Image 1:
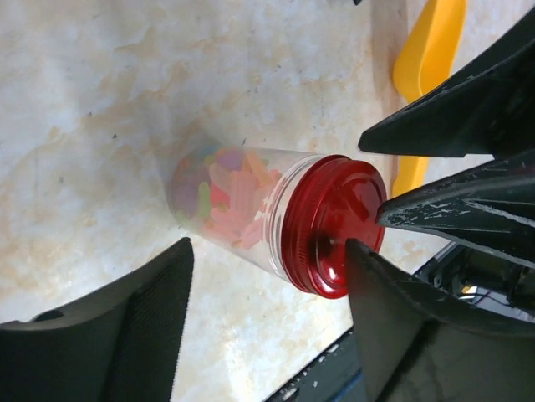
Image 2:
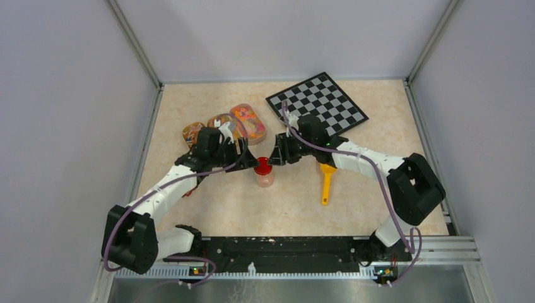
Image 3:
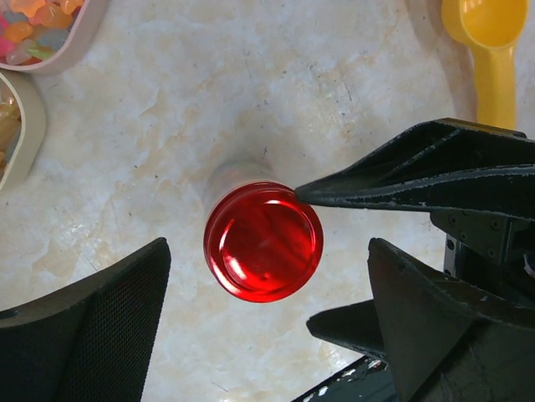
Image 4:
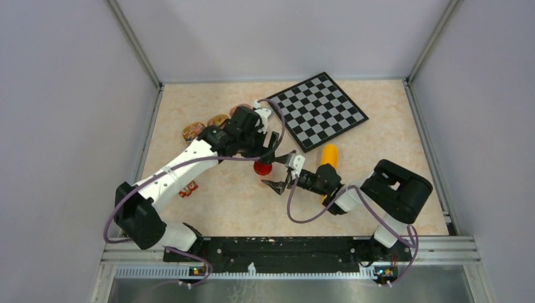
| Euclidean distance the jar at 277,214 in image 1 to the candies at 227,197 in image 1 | 4.1 cm |
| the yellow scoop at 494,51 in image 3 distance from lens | 27.2 cm |
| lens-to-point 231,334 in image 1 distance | 29.0 cm |
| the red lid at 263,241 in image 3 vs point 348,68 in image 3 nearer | The red lid at 263,241 in image 3 |
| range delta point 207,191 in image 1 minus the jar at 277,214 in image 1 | 4.8 cm |
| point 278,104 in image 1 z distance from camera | 28.0 cm |
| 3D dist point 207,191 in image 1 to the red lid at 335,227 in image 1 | 7.9 cm |
